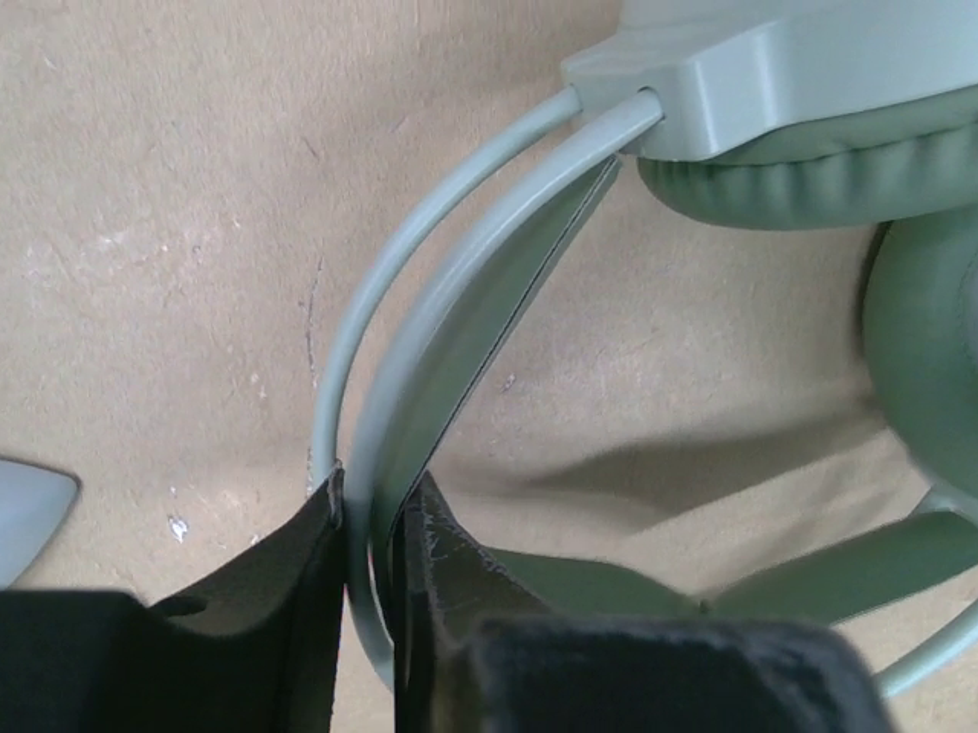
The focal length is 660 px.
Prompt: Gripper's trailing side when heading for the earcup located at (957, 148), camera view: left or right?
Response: left

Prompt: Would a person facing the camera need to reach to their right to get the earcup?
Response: no

